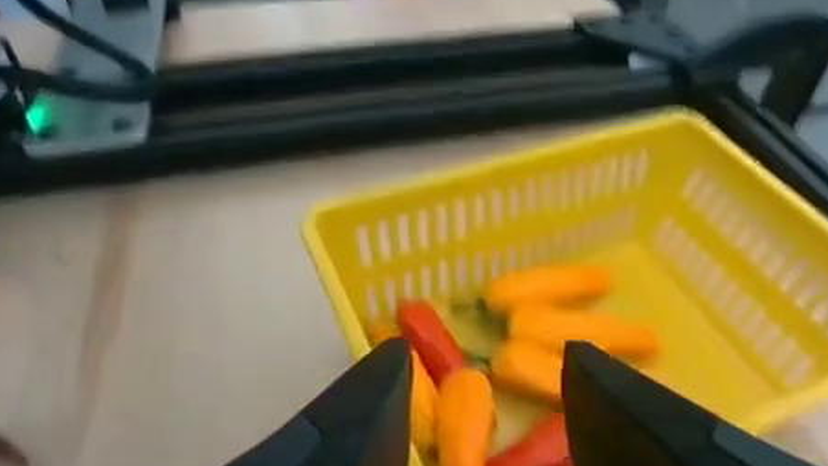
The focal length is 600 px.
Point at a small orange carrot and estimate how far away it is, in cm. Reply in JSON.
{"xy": [463, 393], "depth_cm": 17.7}
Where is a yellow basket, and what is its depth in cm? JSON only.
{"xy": [786, 320], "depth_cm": 20.0}
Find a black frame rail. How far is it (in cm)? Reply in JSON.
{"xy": [252, 110], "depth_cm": 28.9}
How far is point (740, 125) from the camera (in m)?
0.30
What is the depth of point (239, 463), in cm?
6.2
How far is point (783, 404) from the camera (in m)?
0.14
